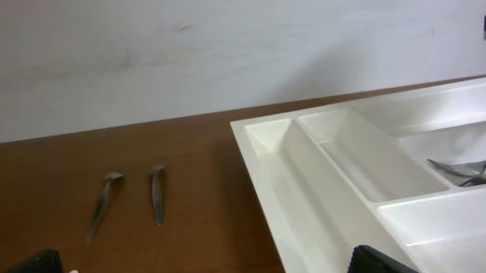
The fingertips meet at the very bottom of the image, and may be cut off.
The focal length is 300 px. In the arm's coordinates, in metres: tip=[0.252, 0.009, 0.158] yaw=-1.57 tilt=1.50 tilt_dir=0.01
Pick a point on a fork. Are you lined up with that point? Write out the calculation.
Fork: at (470, 169)
Going straight down, the gripper lands: below the image
Gap right in the image ≈ 0.293 m
Gap up in the image ≈ 0.236 m
Image right, in the arm's axes = (cos(yaw), sin(yaw)) = (cos(-1.57), sin(-1.57)) = (0.001, -1.000)
Image up, in the arm's axes = (-sin(yaw), cos(yaw)) = (1.000, 0.001)
Move = gap right * image right + gap up * image up = 0.293 * (0.001, -1.000) + 0.236 * (1.000, 0.001) = (0.236, -0.293) m
New position = tip + move = (0.252, 0.009) + (0.236, -0.293) = (0.488, -0.284) m
Distance to move = sqrt(0.236^2 + (-0.293)^2) = 0.376 m
Lined up (within 0.02 m)? 0.376 >= 0.02, so no
